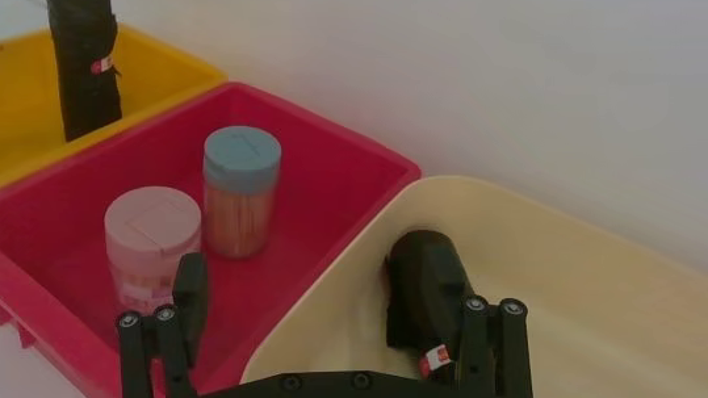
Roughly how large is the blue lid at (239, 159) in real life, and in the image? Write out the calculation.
Physical size ≈ 4.7 cm
Endpoints: (204, 156), (278, 163)
Size in the image = sqrt((278 - 204)^2 + (163 - 156)^2) = 74 px
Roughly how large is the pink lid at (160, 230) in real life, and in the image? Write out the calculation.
Physical size ≈ 4.7 cm
Endpoints: (105, 230), (200, 230)
Size in the image = 200 - 105 = 95 px
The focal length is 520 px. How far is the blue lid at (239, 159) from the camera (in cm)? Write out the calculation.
Distance = focal length * physical size / size in the image = 520 * 4.7 / 74 = 33.0 cm
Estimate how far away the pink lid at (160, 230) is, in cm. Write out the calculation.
Distance = focal length * physical size / size in the image = 520 * 4.7 / 95 = 25.7 cm
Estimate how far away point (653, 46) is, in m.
0.30
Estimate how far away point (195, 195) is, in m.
0.41
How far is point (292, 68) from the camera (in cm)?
47.7
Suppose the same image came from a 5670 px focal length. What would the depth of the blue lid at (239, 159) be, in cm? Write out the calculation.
Distance = focal length * physical size / size in the image = 5670 * 4.7 / 74 = 360.1 cm
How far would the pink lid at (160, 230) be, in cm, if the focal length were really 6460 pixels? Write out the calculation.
Distance = focal length * physical size / size in the image = 6460 * 4.7 / 95 = 319.6 cm
